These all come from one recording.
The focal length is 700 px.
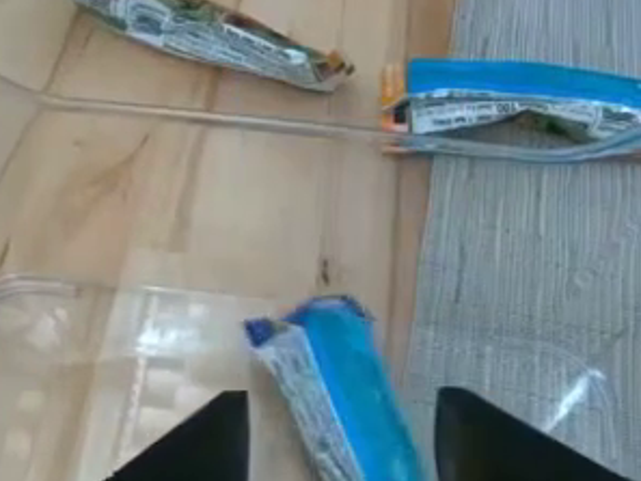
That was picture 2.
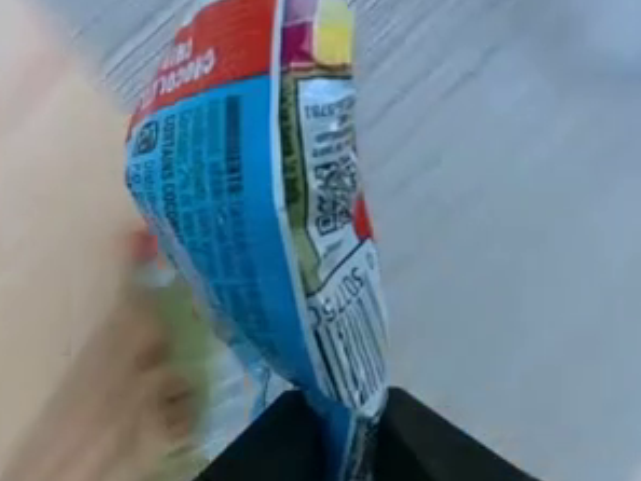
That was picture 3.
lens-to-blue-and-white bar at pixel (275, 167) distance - 85 mm
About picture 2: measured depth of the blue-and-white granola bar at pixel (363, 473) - 199 mm
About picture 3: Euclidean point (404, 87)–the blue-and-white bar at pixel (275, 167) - 143 mm
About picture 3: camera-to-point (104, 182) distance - 194 mm
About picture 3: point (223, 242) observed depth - 89 mm
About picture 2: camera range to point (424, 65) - 300 mm
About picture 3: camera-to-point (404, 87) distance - 220 mm
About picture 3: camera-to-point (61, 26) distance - 188 mm
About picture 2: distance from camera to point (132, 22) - 309 mm
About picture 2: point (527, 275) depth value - 266 mm
